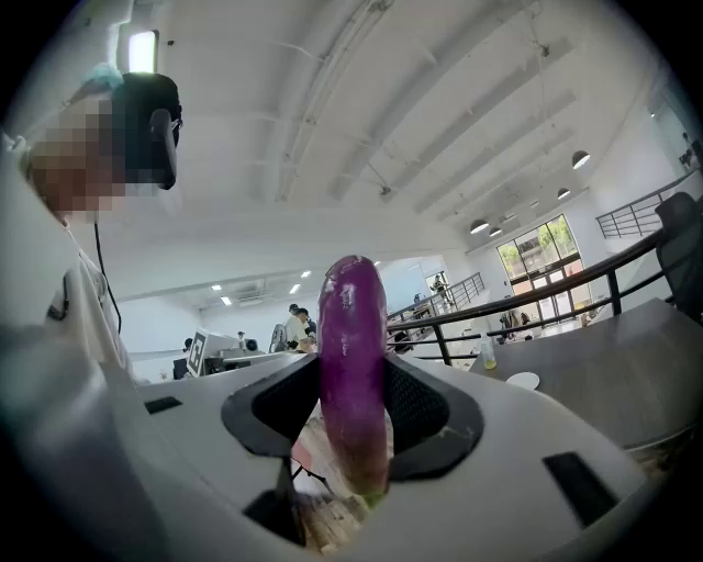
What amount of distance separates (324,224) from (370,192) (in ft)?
4.499

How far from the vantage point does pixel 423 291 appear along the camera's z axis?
234.10 inches

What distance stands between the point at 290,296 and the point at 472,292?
7.436 m

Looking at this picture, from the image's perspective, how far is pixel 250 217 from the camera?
2318 mm

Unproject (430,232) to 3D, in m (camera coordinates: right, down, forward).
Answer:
(2.408, -1.425, 5.018)

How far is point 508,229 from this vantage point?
5.263m

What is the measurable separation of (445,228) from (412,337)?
4310 mm

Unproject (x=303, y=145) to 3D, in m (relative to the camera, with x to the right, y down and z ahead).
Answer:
(-0.637, -1.631, 1.720)

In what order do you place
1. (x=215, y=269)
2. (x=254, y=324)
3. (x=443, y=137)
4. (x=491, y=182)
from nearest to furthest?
1. (x=215, y=269)
2. (x=443, y=137)
3. (x=491, y=182)
4. (x=254, y=324)

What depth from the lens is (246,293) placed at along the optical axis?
6.102 metres

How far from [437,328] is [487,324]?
691.8 cm

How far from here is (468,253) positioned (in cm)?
628.4

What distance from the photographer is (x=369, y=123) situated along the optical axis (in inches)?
73.88

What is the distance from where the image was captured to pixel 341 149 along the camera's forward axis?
220.7cm

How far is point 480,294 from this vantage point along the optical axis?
5741 mm

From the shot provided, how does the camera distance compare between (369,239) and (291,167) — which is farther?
(369,239)

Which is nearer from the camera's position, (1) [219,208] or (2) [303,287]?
(1) [219,208]
